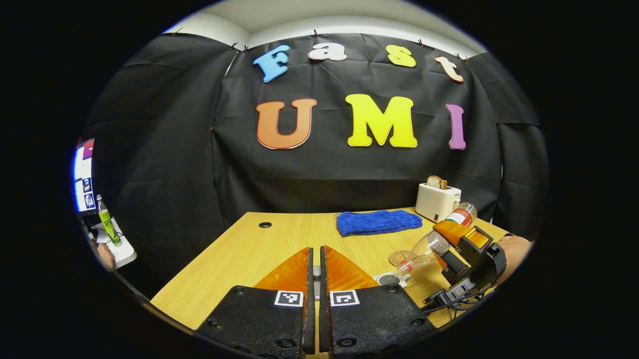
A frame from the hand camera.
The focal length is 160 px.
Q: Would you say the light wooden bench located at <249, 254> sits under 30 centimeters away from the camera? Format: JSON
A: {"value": false}
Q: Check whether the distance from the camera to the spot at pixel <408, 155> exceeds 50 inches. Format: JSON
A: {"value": false}
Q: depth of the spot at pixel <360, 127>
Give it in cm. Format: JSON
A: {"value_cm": 67.1}
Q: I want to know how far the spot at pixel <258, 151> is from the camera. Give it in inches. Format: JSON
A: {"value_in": 28.1}
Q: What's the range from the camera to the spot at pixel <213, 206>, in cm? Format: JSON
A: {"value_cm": 69.8}
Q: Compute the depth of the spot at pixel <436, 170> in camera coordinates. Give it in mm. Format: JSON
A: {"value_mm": 651}
